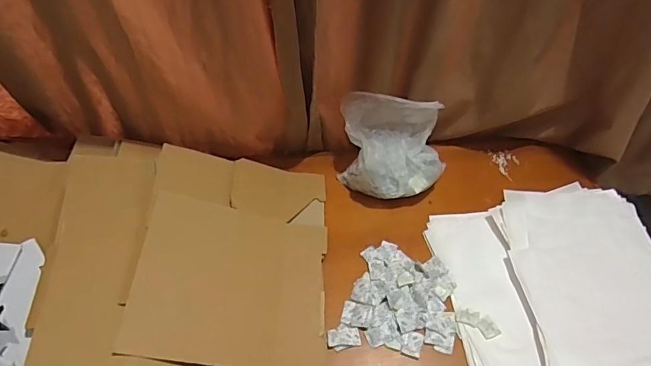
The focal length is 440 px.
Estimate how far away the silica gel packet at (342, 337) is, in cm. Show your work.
Opposite edges: (327, 337), (360, 335)
True size ≈ 5.3 cm
Apparent size = √((360 − 327)² + (337 − 335)²) = 33 px
Depth = focal length × true size / apparent size = 440 × 5.3 / 33 = 70.7 cm
